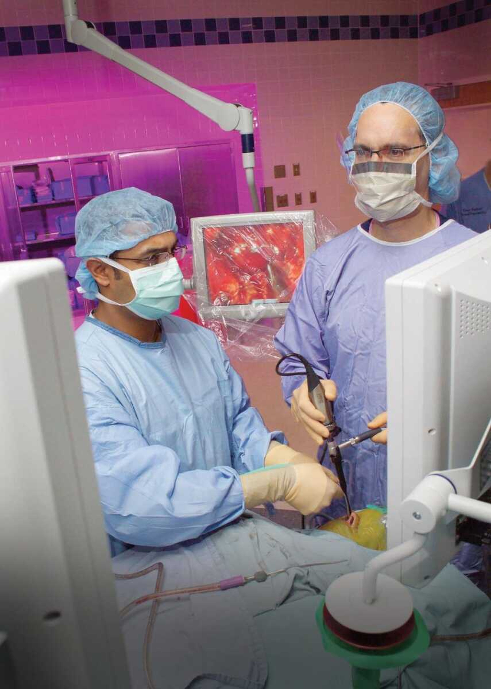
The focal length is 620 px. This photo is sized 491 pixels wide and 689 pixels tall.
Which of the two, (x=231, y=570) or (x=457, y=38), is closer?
(x=231, y=570)

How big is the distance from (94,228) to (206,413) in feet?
1.71

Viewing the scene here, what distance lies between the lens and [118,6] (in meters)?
3.97

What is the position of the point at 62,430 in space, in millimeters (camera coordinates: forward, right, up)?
(430, -127, -60)

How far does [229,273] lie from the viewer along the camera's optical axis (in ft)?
7.41

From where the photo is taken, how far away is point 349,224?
4.89 m

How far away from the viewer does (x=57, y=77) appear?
155 inches

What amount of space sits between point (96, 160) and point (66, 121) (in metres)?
0.31

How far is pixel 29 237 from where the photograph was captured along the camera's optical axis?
4.45 metres

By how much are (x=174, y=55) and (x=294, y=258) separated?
259cm

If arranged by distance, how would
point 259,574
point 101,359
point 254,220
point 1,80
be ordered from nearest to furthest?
point 259,574 < point 101,359 < point 254,220 < point 1,80

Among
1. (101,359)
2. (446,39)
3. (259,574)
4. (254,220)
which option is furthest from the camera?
(446,39)

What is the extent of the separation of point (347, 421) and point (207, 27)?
350cm

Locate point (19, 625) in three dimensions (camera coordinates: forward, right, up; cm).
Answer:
(46, -17, -21)

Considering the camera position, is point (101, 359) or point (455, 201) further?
point (455, 201)

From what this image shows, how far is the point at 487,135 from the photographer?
14.3ft

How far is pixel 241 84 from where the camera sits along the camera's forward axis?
4328 mm

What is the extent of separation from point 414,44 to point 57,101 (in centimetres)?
277

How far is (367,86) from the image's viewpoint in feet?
15.5

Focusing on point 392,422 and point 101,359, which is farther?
point 101,359

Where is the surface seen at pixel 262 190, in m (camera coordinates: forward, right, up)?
(4.52, 0.13, 1.12)

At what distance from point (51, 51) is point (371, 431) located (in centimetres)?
365

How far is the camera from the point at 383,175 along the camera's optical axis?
1605 mm
